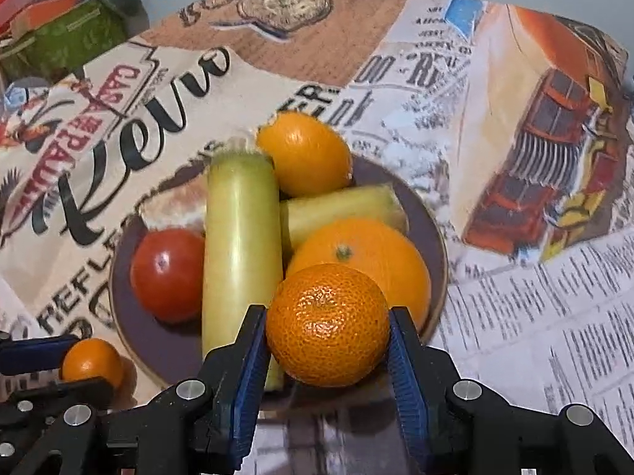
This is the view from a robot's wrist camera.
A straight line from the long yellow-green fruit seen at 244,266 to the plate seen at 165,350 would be 6.7 cm long.
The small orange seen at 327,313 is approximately 3.5 cm in width.
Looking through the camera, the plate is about 17.5 cm away.
